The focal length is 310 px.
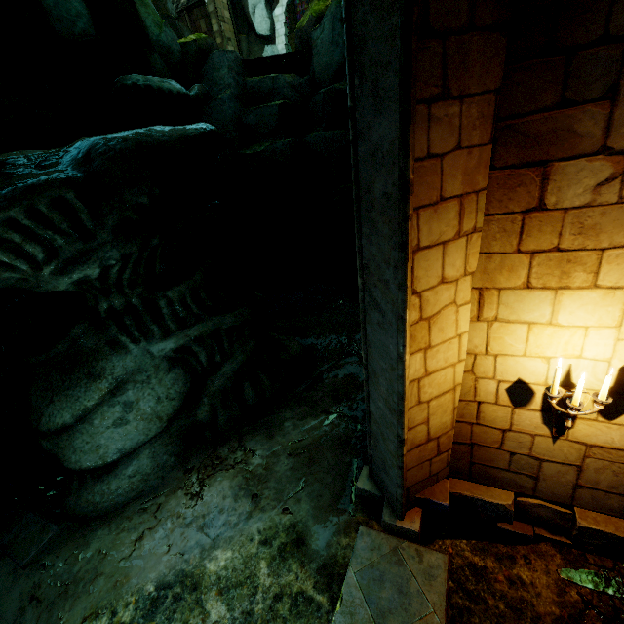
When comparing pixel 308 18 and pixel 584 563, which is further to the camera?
pixel 308 18

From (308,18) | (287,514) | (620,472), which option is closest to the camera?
(620,472)

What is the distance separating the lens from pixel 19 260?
12.9 ft

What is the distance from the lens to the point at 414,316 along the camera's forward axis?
2787 mm

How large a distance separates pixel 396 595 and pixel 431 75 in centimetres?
496

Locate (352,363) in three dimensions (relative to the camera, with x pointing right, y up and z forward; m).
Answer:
(0.97, -1.23, 7.49)

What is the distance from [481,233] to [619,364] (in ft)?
5.42

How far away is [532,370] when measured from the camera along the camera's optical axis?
303cm

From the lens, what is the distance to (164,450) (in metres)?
5.59

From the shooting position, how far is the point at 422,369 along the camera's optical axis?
310 centimetres

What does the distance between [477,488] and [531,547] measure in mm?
821

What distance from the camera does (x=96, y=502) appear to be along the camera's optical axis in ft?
16.8

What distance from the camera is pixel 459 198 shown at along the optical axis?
2.46 m

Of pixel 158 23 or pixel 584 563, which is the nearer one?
pixel 584 563

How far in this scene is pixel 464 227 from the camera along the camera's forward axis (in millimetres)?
2602

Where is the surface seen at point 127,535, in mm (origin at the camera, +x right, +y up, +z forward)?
(-2790, -3379, 4711)

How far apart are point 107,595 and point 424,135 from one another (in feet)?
20.8

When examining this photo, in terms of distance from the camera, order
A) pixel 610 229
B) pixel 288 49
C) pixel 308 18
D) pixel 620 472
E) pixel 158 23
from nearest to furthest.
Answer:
pixel 610 229, pixel 620 472, pixel 158 23, pixel 308 18, pixel 288 49

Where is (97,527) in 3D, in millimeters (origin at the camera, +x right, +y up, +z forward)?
(-3451, -3466, 5008)

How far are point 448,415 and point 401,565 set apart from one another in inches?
76.4

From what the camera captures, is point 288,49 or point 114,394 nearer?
point 114,394

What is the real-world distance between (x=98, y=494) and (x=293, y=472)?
3.24 meters

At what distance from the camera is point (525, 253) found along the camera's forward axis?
261cm
